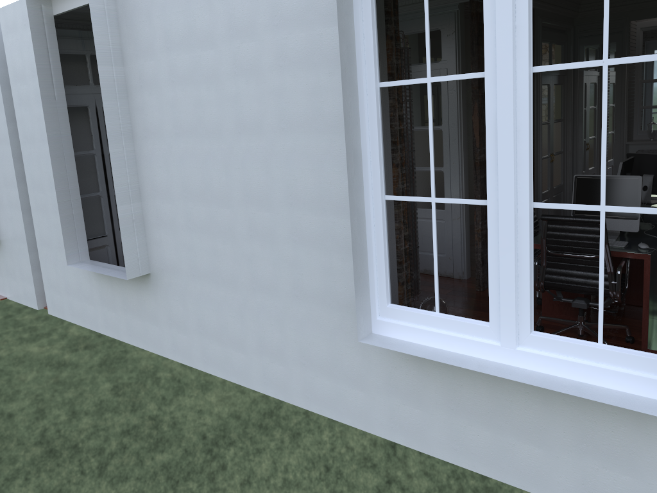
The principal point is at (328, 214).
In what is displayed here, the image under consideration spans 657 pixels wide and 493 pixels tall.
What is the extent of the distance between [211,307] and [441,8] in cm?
366

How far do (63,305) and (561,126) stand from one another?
6216mm

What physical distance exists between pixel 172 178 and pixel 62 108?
150 cm

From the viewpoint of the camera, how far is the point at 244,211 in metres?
3.66

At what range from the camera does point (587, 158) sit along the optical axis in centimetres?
825

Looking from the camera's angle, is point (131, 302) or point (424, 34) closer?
point (131, 302)

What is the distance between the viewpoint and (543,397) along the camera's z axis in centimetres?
259

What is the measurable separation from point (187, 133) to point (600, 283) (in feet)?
8.99

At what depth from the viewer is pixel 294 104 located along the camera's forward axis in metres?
3.22

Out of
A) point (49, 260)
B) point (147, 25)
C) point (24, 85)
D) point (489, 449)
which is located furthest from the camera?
point (49, 260)

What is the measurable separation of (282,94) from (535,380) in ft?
6.55

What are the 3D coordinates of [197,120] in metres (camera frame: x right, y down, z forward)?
(-0.88, -0.63, 3.79)

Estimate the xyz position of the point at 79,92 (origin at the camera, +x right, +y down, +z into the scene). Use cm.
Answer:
(-246, -121, 562)

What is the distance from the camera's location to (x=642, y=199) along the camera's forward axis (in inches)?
221

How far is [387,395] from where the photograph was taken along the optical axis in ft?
10.4

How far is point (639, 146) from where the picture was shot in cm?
723

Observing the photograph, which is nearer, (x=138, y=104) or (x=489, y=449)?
(x=489, y=449)

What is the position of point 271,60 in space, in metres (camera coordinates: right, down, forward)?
(-0.33, -0.89, 3.27)

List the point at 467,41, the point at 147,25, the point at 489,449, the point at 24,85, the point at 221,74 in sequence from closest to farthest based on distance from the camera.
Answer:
the point at 489,449
the point at 221,74
the point at 147,25
the point at 24,85
the point at 467,41

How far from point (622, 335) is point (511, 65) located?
3.00 m

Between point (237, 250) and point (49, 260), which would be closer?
point (237, 250)

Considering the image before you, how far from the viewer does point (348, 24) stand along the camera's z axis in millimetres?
2672

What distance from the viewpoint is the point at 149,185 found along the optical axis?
4280mm
